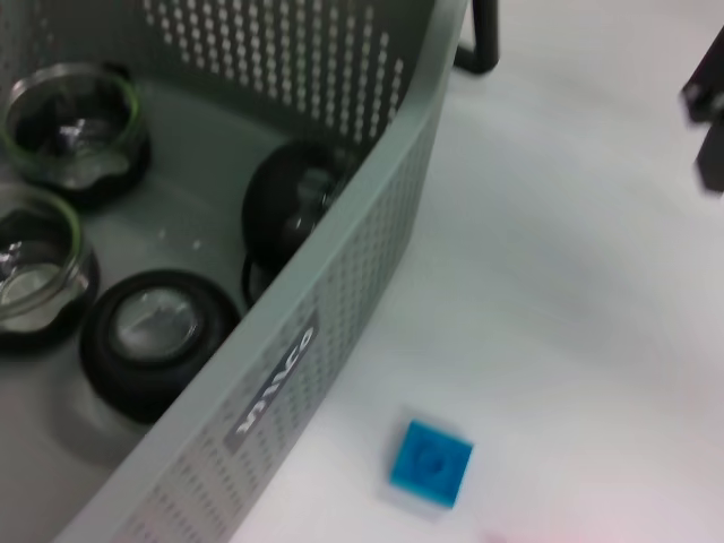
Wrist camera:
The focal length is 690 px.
Question: From where this photo was taken, how far away is the storage bin?
Options: 186.0 cm | 19.8 cm | 41.8 cm | 88.1 cm
Answer: 41.8 cm

Question: Jaw opening for the blue block?
Options: 3.0 cm | 1.7 cm
Answer: 3.0 cm

Question: What's the distance to the blue block from the camera position?
Options: 21.7 cm | 47.9 cm | 32.3 cm | 71.1 cm
Answer: 32.3 cm

